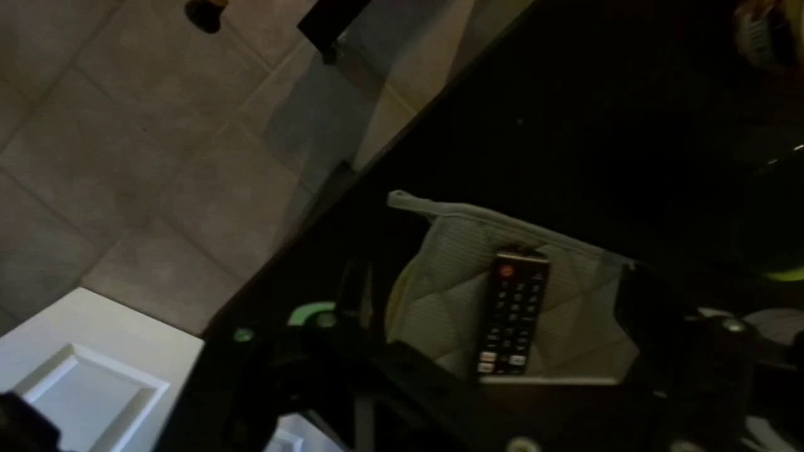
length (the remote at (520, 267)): 10.2 cm
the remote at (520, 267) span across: 4.2 cm
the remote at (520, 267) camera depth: 34.2 cm
